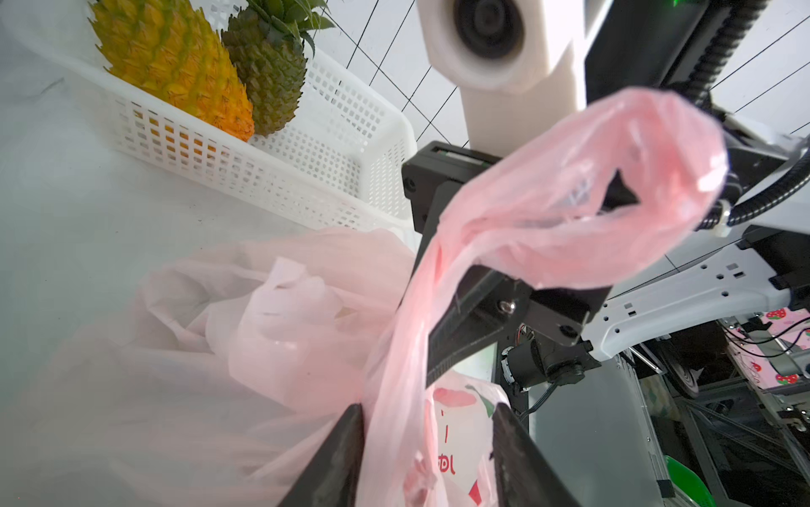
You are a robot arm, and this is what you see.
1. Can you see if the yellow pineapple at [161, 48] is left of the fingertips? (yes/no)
Yes.
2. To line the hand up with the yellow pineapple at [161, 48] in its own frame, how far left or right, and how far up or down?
Left 20.9 centimetres and up 12.3 centimetres.
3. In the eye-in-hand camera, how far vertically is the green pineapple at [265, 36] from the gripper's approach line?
Up 14.6 centimetres.
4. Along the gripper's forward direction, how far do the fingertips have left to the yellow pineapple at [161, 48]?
21.6 centimetres.
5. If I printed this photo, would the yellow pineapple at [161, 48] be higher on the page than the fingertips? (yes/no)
Yes.
